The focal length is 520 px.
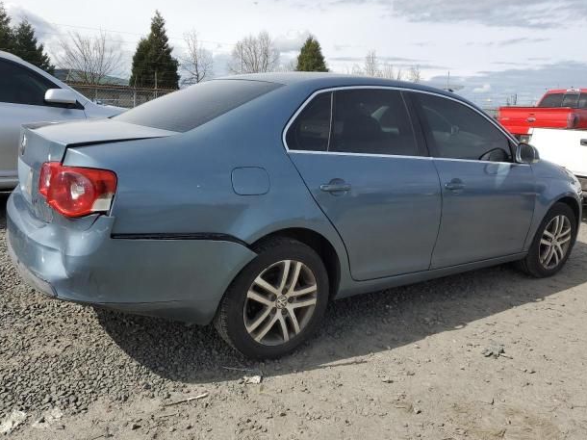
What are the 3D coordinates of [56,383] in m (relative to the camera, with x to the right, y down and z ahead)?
(-1.22, 0.84, 2.67)

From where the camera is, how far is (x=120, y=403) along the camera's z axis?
257cm

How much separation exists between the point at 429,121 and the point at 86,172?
2436 mm

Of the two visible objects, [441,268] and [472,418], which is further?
[441,268]

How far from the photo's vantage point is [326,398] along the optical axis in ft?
9.00

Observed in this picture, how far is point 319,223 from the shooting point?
120 inches

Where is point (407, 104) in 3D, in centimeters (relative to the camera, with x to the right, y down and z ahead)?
(81, -82, 371)

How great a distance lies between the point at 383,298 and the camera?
412 centimetres

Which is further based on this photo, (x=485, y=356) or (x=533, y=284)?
(x=533, y=284)

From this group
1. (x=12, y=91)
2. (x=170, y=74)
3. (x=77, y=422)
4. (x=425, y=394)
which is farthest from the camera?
(x=170, y=74)

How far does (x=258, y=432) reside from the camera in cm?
245

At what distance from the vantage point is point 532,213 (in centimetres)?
446

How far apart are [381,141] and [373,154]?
152 millimetres

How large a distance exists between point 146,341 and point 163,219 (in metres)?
1.01

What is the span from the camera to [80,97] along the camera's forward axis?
6.07m

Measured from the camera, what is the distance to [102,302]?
8.23 ft

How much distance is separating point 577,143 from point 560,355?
463 cm

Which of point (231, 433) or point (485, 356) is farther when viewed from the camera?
point (485, 356)

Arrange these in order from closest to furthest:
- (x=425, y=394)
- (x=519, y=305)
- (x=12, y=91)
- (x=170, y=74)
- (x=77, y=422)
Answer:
(x=77, y=422)
(x=425, y=394)
(x=519, y=305)
(x=12, y=91)
(x=170, y=74)

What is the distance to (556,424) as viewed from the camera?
2.67 metres

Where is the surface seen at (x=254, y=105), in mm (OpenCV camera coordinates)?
(-224, -657, 3004)

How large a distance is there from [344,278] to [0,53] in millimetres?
4830

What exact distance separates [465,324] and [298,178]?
1764 millimetres
